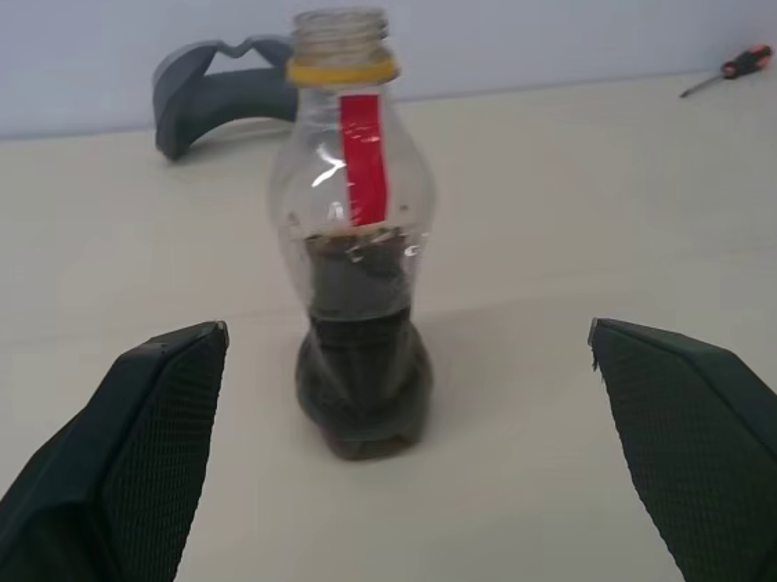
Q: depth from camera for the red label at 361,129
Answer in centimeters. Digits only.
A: 14.5
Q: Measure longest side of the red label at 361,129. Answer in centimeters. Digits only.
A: 3.4
